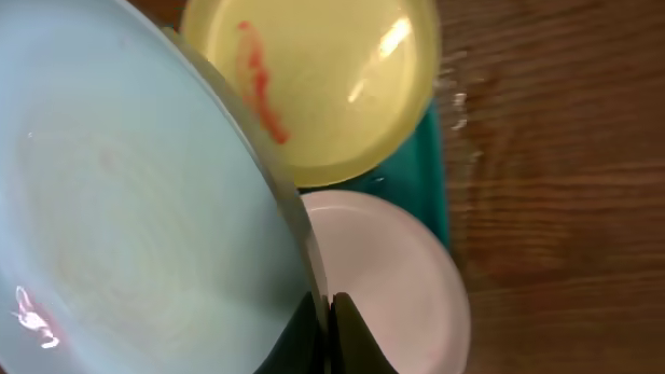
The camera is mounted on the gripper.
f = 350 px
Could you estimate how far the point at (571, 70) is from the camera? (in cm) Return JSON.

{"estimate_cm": 25.4}

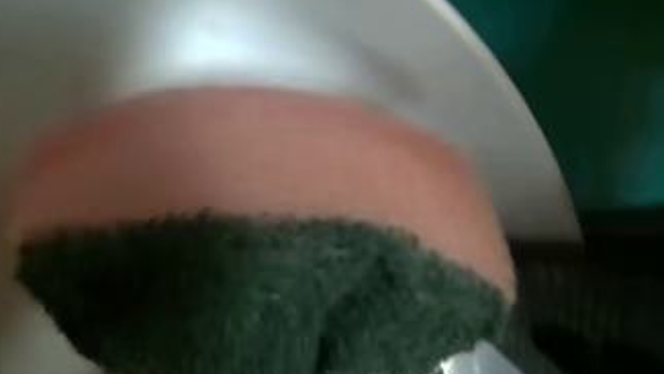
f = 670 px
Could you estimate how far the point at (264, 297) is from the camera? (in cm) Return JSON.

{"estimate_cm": 7.0}

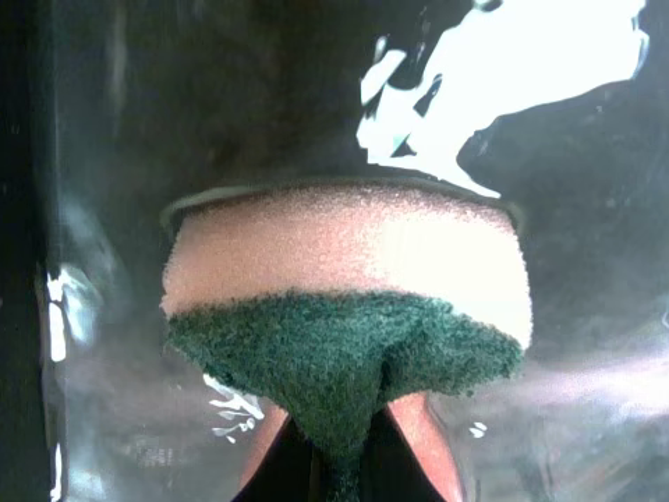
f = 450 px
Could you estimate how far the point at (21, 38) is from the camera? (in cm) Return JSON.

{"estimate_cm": 6.6}

